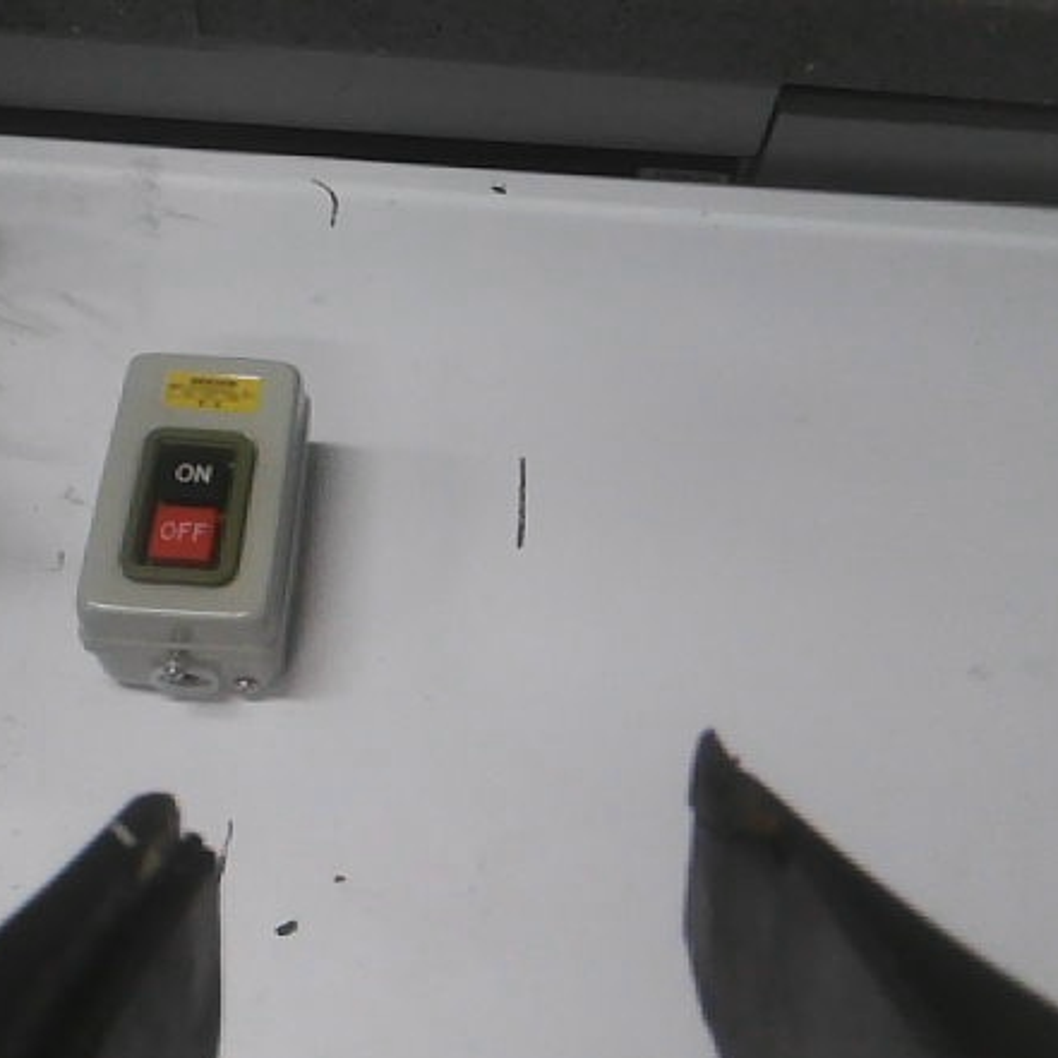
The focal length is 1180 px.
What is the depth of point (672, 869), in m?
0.347
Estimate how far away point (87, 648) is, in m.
0.346
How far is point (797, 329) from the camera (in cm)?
45.6
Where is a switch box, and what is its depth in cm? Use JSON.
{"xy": [185, 576], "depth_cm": 33.1}
